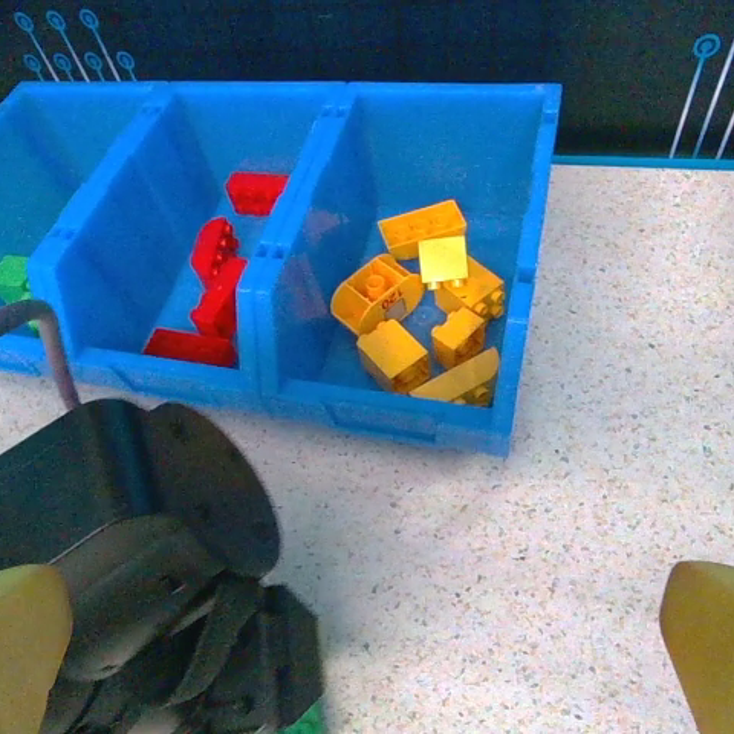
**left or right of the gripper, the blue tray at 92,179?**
left

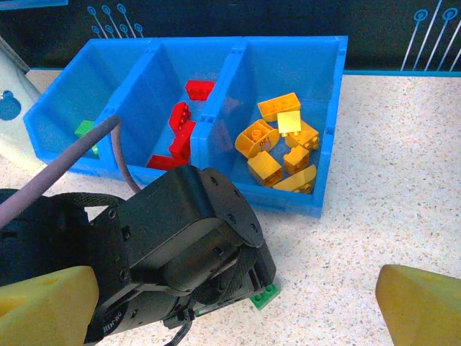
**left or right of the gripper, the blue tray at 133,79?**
left

